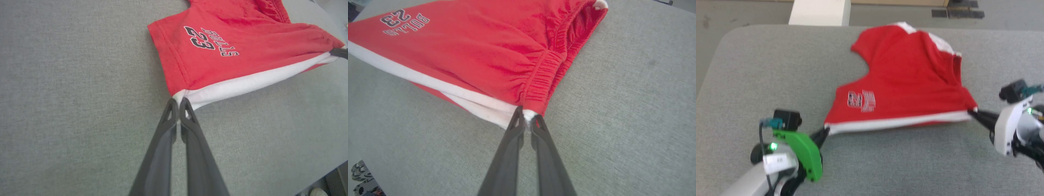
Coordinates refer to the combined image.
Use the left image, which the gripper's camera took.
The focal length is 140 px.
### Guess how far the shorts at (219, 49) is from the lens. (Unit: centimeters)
Around 17.1 centimeters.

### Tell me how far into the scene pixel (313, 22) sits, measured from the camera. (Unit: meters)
Around 0.358 meters.

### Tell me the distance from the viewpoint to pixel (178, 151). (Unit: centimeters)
Around 16.6 centimeters.

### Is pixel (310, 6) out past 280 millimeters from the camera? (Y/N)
Y.

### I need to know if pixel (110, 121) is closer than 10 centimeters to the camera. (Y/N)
N.

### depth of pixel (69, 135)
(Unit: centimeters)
Around 14.1 centimeters.

